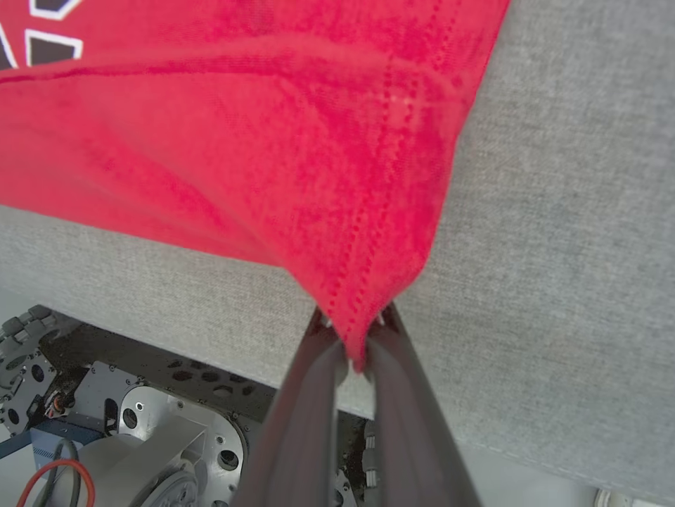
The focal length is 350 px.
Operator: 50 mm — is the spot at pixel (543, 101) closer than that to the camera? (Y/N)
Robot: N
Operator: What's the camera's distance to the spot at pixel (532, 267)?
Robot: I'd estimate 101 mm.
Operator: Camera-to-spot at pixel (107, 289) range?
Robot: 159 mm or so.
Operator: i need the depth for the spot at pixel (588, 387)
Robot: The camera is 108 mm from the spot at pixel (588, 387).
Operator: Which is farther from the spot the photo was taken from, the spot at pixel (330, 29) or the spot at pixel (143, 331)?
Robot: Farther: the spot at pixel (143, 331)
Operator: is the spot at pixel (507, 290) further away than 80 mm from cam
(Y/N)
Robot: Y
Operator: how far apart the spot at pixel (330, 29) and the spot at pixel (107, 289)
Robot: Approximately 145 mm.
